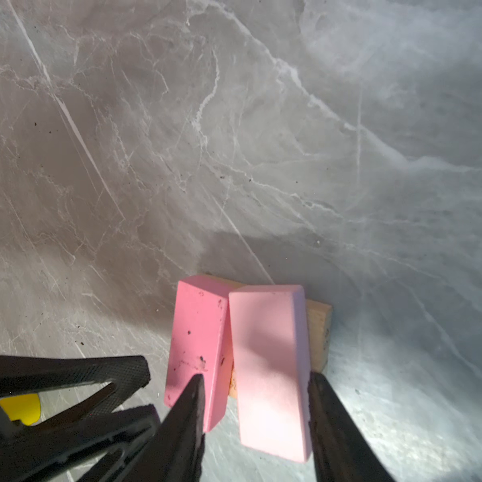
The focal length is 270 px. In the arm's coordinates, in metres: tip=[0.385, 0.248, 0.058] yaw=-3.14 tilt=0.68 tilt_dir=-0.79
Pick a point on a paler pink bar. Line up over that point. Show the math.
Paler pink bar: pixel (268, 358)
Going straight down, the gripper lands at: (272, 370)
Error right in the image ~ -0.001 m
Error up in the image ~ 0.004 m
Image right, in the arm's axes = (cos(yaw), sin(yaw)) = (cos(-3.14), sin(-3.14)) = (-1.000, -0.002)
Image up, in the arm's axes = (-sin(yaw), cos(yaw)) = (0.002, -1.000)
Move = error right * image right + error up * image up = -0.001 * (-1.000, -0.002) + 0.004 * (0.002, -1.000) = (0.001, -0.004) m
New position = tip + move = (0.385, 0.248) + (0.001, -0.004) = (0.386, 0.244) m
Length of the move = sqrt(0.001**2 + (-0.004)**2) = 0.004 m
Already lined up (within 0.02 m)? 0.004 < 0.02, so yes
